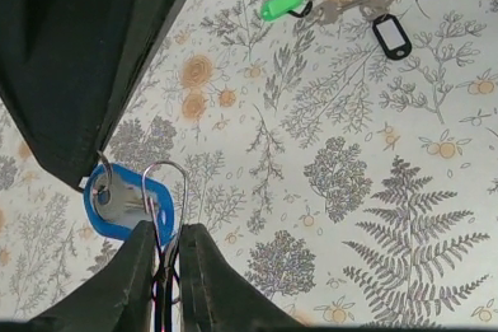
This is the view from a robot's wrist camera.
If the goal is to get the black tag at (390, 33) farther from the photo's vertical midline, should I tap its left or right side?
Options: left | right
left
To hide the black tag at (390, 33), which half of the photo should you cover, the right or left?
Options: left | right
right
